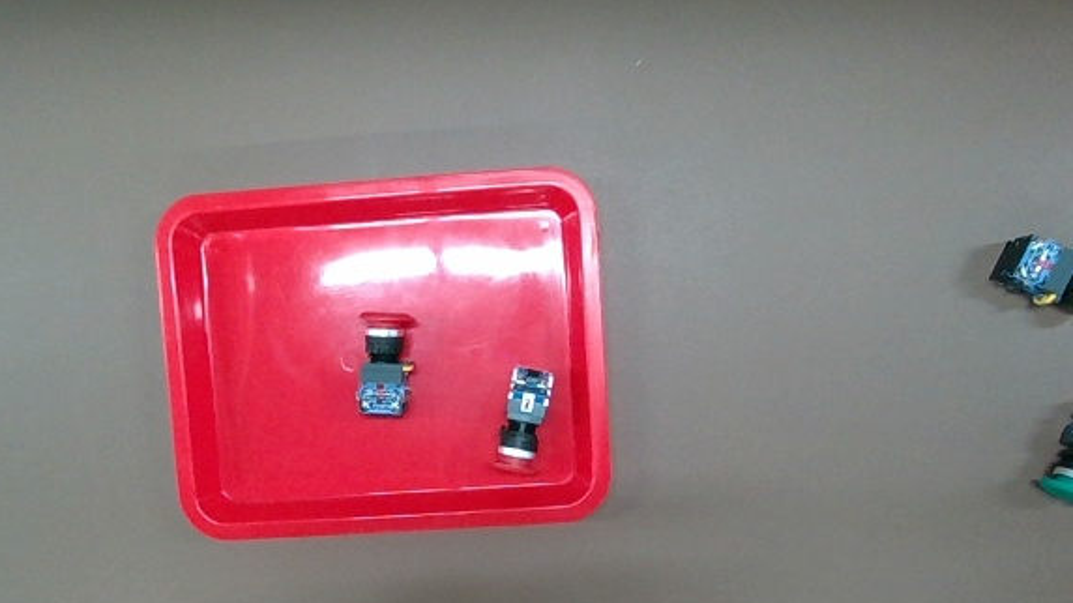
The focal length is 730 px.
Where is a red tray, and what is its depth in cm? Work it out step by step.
Pixel: (484, 253)
Edges: (168, 371), (604, 341)
Span in the image = √((604 - 168)² + (371 - 341)²) = 437 px
True span ≈ 33.2 cm
Distance from the camera = focal length · true span / span in the image = 730 · 33.2 / 437 = 55.5 cm
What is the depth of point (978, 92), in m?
0.541
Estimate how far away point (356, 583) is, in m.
0.587
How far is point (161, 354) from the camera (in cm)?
58.0
